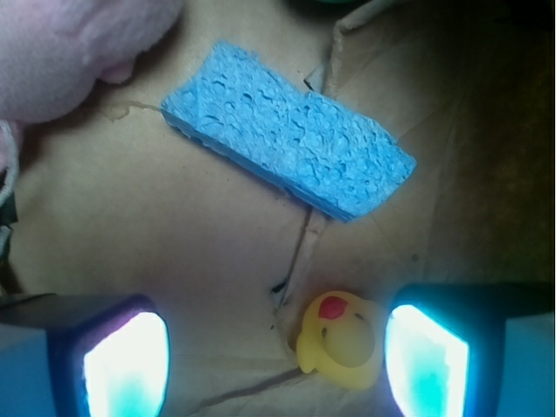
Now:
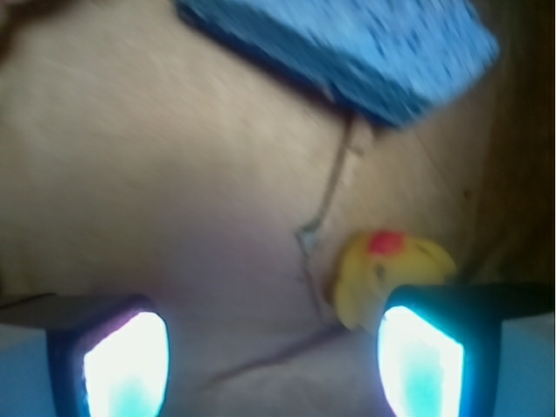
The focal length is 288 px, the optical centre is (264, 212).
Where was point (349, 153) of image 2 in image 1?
[308, 233]
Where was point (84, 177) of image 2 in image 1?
[103, 249]
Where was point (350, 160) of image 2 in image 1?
[309, 238]
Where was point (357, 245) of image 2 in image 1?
[313, 305]
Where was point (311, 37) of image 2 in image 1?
[262, 165]
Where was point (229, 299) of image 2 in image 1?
[214, 342]
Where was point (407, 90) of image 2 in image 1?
[336, 205]
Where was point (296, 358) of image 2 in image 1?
[267, 391]
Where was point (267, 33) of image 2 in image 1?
[235, 157]
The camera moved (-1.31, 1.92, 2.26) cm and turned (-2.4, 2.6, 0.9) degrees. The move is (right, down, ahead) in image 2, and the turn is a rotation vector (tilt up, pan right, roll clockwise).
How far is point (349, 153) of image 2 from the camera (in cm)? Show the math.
Match in image 1: (308, 233)
Lens distortion: small
Corrected for the turn = (308, 233) rotated by (2.4, -2.6, -0.9) degrees = (295, 220)
Disparity in y = 220 − 153 = 67 px
Pixels from centre = 220 − 212 = 8 px
Depth = (focal length × move down − pixels from centre × move ahead) ÷ disparity = (288 × 1.92 − 8 × 2.26) ÷ 67 = (552.96 − 18.08) ÷ 67 = 534.88 ÷ 67 = 8.0 cm
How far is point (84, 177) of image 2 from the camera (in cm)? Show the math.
Match in image 1: (103, 249)
Lens distortion: small
Corrected for the turn = (103, 249) rotated by (2.4, -2.6, -0.9) degrees = (87, 240)
Disparity in y = 240 − 177 = 63 px
Pixels from centre = 240 − 212 = 28 px
Depth = (focal length × move down − pixels from centre × move ahead) ÷ disparity = (288 × 1.92 − 28 × 2.26) ÷ 63 = (552.96 − 63.28) ÷ 63 = 489.68 ÷ 63 = 7.8 cm
